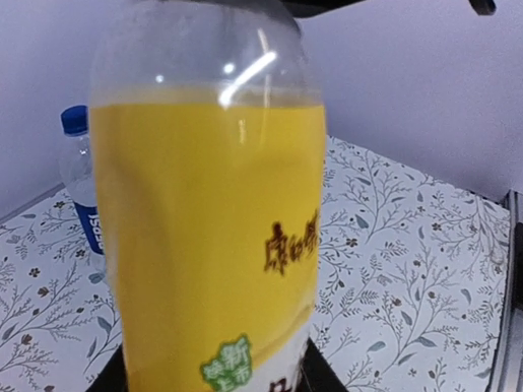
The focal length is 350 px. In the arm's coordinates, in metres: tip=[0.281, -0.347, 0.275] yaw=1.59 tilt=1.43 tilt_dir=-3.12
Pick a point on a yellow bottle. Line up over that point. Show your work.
Yellow bottle: pixel (209, 226)
Going straight down, the gripper lands at: (217, 335)
Error right in the image ≈ 0.000 m
Error up in the image ≈ -0.017 m (as if seen from straight overhead; perspective puts the point's pixel above the landing spot)
Image right, in the arm's axes = (cos(yaw), sin(yaw)) = (cos(1.59), sin(1.59)) = (-0.019, 1.000)
Image up, in the arm's axes = (-sin(yaw), cos(yaw)) = (-1.000, -0.019)
Move = error right · image right + error up · image up = 0.000 · (-0.019, 1.000) + (-0.017) · (-1.000, -0.019) = (0.017, 0.000) m
New position = tip + move = (0.281, -0.347) + (0.017, 0.000) = (0.298, -0.347) m
Distance to move = √(0.017² + 0.000²) = 0.017 m
Already lined up (within 0.02 m)? 0.017 < 0.02, so yes
